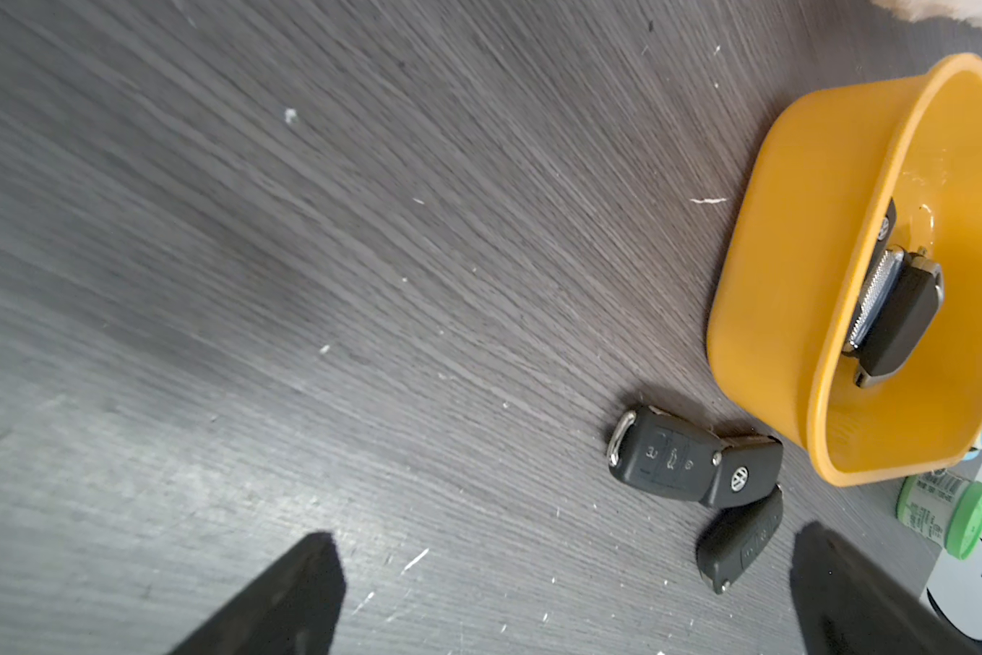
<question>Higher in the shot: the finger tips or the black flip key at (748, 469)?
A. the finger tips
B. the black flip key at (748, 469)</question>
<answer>B</answer>
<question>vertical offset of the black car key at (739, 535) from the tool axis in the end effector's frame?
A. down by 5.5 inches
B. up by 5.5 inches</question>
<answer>A</answer>
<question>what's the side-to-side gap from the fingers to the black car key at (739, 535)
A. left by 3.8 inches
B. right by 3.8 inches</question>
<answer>B</answer>
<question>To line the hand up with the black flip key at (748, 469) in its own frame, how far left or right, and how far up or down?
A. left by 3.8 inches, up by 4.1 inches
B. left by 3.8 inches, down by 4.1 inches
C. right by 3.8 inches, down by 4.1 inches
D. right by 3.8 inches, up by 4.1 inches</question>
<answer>C</answer>
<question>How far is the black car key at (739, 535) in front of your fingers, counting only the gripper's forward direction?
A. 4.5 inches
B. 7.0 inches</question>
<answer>A</answer>
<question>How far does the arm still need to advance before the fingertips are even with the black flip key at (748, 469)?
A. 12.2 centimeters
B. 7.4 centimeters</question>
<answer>A</answer>
